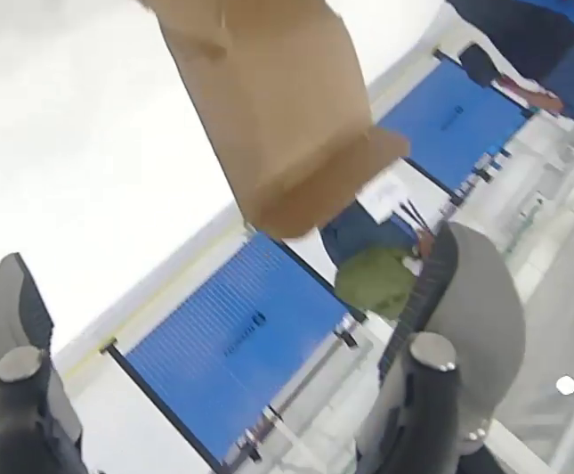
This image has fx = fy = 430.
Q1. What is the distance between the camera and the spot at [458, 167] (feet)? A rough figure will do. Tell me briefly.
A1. Roughly 15 feet.

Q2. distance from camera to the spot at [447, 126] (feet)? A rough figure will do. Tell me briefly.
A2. 16 feet.

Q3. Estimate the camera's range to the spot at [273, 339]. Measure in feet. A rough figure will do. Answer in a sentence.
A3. I'd estimate 11 feet.

